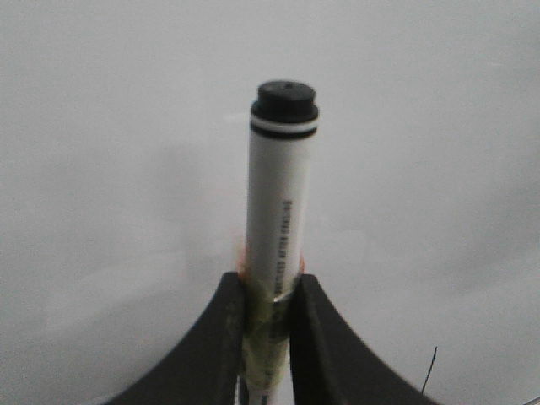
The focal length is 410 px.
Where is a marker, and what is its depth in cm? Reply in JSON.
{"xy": [283, 111], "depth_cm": 7.9}
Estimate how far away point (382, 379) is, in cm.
6.9
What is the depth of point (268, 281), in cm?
9.8
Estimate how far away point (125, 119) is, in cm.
14.7
